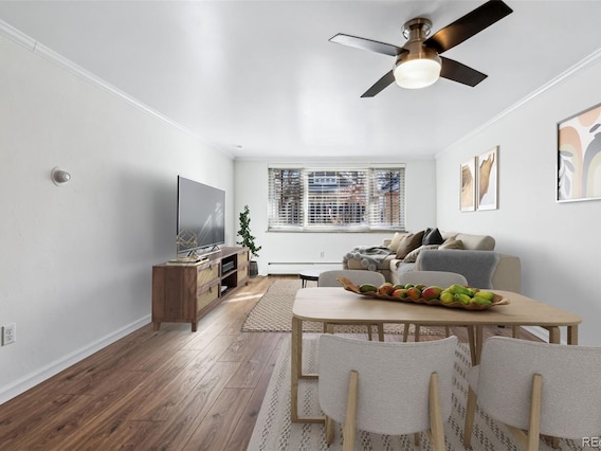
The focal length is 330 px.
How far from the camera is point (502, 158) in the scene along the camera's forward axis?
383 centimetres

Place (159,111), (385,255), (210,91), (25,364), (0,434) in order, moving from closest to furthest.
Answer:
1. (0,434)
2. (25,364)
3. (210,91)
4. (159,111)
5. (385,255)

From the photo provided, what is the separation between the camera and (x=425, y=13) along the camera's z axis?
6.31ft

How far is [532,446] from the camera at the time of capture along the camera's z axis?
114cm

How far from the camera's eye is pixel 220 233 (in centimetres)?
503

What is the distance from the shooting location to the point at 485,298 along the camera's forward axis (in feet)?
5.23

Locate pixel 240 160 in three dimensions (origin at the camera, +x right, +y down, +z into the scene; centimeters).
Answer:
(-117, -128, 656)

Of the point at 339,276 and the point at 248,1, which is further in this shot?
the point at 339,276

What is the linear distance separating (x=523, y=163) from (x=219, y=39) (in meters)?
3.17

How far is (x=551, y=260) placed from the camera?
2944 millimetres

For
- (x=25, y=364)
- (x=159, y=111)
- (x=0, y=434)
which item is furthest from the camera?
(x=159, y=111)

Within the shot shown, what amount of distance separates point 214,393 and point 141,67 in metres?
2.50

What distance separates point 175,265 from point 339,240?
148 inches

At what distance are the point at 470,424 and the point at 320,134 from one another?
12.7ft

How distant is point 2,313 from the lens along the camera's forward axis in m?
2.14

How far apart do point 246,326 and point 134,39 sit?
2636 mm

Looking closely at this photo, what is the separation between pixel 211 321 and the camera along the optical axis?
3671 millimetres

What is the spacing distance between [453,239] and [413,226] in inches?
94.6

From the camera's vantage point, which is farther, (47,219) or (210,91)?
(210,91)

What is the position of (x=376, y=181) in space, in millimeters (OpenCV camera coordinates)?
(1520, -878, 6566)

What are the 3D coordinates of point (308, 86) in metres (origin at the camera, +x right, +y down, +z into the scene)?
(0.08, -1.26, 2.99)

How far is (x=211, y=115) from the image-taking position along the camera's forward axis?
392 cm

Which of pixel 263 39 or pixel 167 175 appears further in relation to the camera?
pixel 167 175
